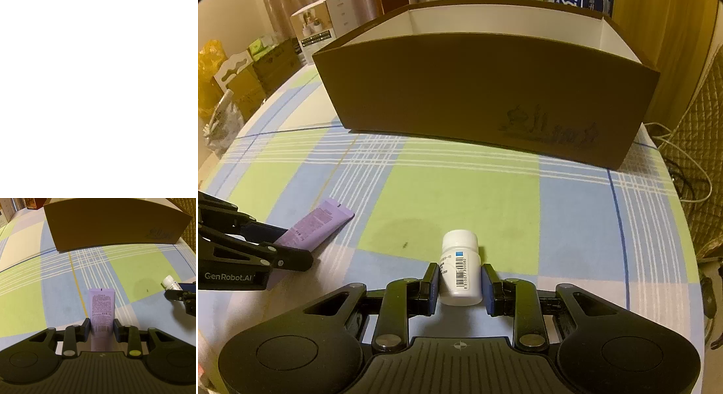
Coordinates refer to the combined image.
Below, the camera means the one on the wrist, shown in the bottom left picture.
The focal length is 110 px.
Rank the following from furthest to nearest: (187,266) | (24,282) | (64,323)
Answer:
(187,266) → (24,282) → (64,323)

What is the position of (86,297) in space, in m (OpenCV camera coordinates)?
(-0.019, 0.002, 0.190)

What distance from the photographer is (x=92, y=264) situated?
0.717 feet

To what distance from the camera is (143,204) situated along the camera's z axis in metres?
0.14

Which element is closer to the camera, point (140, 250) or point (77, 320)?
point (77, 320)

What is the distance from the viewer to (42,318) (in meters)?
0.17

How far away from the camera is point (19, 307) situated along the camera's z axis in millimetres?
179

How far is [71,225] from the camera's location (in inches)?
6.75

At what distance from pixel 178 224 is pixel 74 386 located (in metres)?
0.34

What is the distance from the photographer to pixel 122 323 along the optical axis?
172mm

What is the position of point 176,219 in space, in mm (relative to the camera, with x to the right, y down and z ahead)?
(182, -180, 168)

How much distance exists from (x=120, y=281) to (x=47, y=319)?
0.14 metres

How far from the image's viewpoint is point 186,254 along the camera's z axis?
24.7 centimetres

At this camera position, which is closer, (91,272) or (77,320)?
(77,320)

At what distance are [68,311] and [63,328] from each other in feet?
0.09

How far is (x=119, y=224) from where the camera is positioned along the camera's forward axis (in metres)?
0.19

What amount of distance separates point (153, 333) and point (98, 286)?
0.443 feet

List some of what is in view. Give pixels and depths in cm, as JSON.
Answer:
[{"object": "box", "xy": [117, 223], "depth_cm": 18.5}, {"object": "bottle", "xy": [171, 283], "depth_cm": 17.6}, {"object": "purple tube", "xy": [101, 309], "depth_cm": 15.2}]
